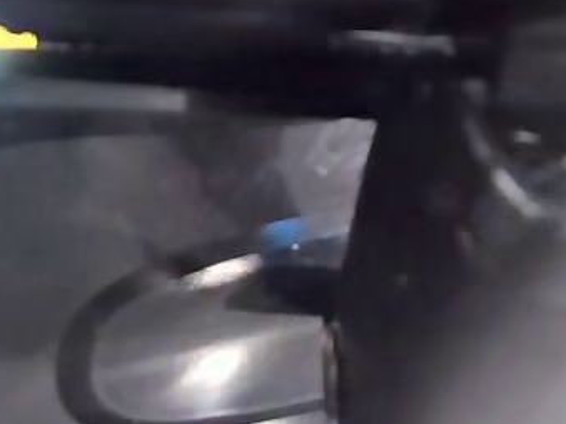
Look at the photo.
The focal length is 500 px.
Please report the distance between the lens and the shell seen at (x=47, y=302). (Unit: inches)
Estimated at 3.5 inches.
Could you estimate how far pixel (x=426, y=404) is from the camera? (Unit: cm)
Somewhere near 6.3 centimetres.
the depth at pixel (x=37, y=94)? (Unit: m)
0.068 metres, roughly.
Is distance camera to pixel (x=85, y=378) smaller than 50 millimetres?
no
